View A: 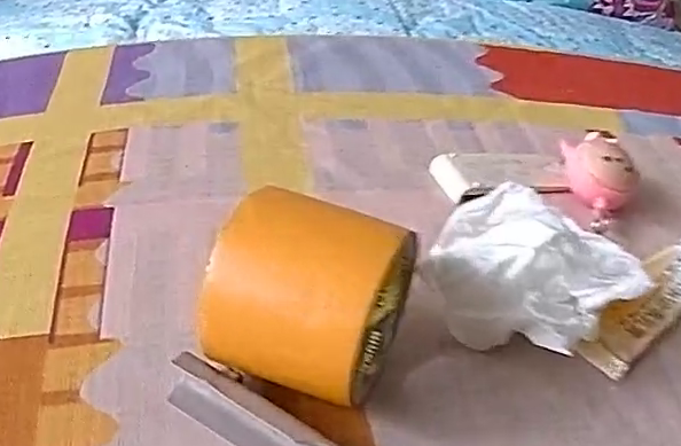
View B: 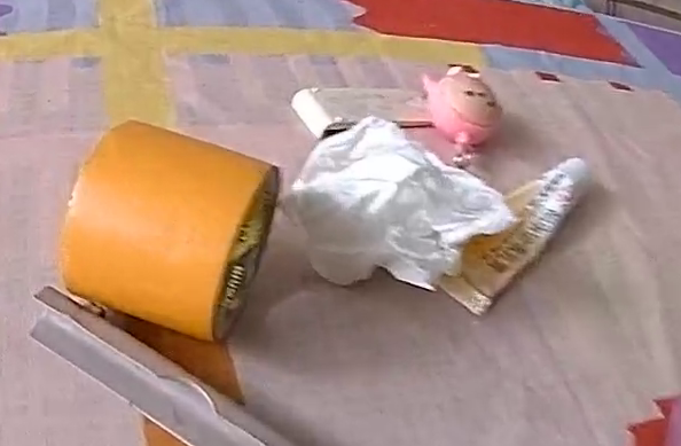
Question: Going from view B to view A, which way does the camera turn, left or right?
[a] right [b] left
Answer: [b] left

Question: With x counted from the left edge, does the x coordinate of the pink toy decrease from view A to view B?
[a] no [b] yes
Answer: [b] yes

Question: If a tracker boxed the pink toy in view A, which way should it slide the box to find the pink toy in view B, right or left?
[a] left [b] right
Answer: [a] left

